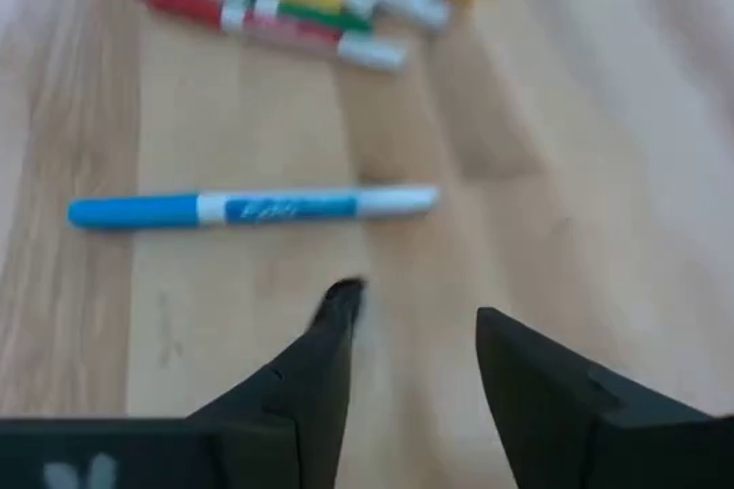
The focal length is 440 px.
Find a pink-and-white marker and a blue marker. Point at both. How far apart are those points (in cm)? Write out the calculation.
Pink-and-white marker: at (286, 31), depth ≈ 20.9 cm
Blue marker: at (208, 208), depth ≈ 16.3 cm
Gap across the image ≈ 9.0 cm
Depth gap = 20.9 - 16.3 = 4.6 cm
Distance = √(gap across the image² + depth gap²) = √(9.0² + 4.6²) = 10.1 cm
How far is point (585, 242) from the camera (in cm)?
17.5
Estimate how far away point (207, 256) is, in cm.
16.5
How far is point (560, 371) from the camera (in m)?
0.071
